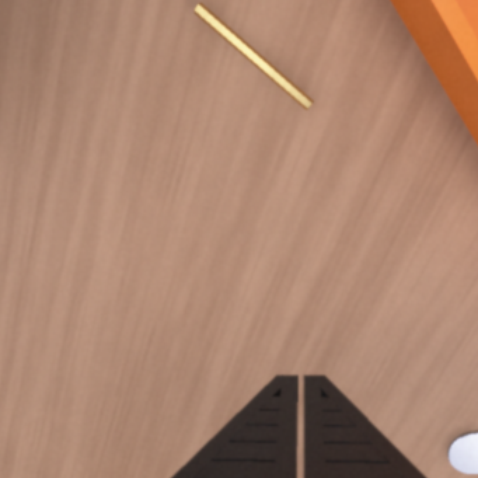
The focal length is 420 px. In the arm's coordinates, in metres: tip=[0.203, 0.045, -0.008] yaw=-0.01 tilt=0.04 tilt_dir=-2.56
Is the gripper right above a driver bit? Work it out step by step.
Driver bit: at (253, 55)
Where the gripper would land: (309, 248)
Offset right in the image ≈ -0.019 m
Offset up in the image ≈ 0.068 m
Image right, in the arm's axes = (cos(yaw), sin(yaw)) = (cos(-0.01), sin(-0.01)) = (1.000, -0.010)
Image up, in the arm's axes = (-sin(yaw), cos(yaw)) = (0.010, 1.000)
Move = offset right × image right + offset up × image up = -0.019 × (1.000, -0.010) + 0.068 × (0.010, 1.000) = (-0.018, 0.068) m
Target = tip + move = (0.203, 0.045) + (-0.018, 0.068) = (0.185, 0.113) m
Length of the move = √((-0.018)² + 0.068²) = 0.070 m
Lined up (within 0.02 m)? 0.070 ≥ 0.02, so no
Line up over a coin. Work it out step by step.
Coin: at (475, 452)
Where the gripper would land: (309, 248)
Offset right in the image ≈ 0.076 m
Offset up in the image ≈ -0.096 m
Image right, in the arm's axes = (cos(yaw), sin(yaw)) = (cos(-0.01), sin(-0.01)) = (1.000, -0.010)
Image up, in the arm's axes = (-sin(yaw), cos(yaw)) = (0.010, 1.000)
Move = offset right × image right + offset up × image up = 0.076 × (1.000, -0.010) + (-0.096) × (0.010, 1.000) = (0.075, -0.097) m
Target = tip + move = (0.203, 0.045) + (0.075, -0.097) = (0.278, -0.052) m
Length of the move = √(0.075² + (-0.097)²) = 0.123 m
Lined up before the move (within 0.02 m)? 0.123 ≥ 0.02, so no
